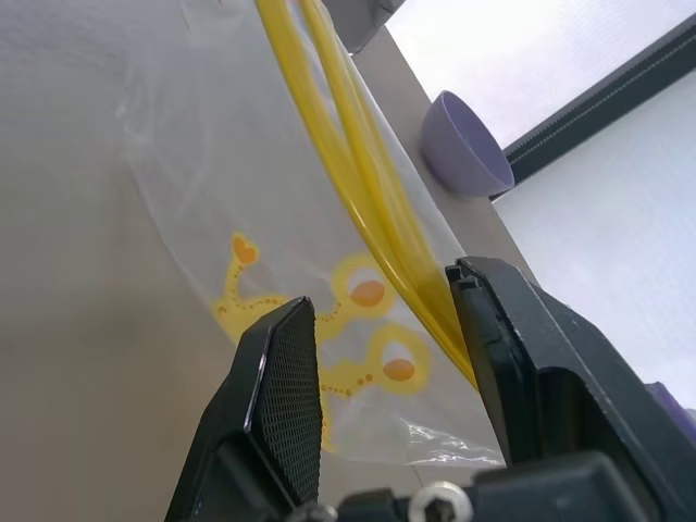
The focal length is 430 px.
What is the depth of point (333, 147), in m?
0.09
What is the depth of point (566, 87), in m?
0.75
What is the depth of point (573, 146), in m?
0.75
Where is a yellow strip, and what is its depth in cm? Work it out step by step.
Position in the image: (363, 174)
Endpoints: (344, 203), (398, 177)
Size in pixels = √((398 - 344)² + (203 - 177)²) = 60 px
Real size ≈ 1.3 cm
Distance = focal length × real size / size in pixels = 430 × 1.3 / 60 = 9.3 cm
